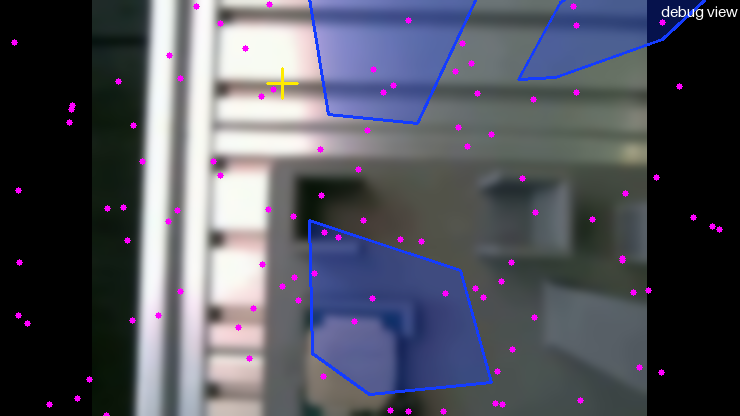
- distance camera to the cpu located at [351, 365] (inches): 10
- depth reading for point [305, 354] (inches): 10
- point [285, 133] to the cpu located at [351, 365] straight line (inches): 5
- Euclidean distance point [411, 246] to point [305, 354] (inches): 3
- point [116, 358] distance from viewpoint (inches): 43
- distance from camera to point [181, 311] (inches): 11
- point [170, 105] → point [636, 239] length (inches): 10
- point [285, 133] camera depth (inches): 11
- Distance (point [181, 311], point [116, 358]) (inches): 38
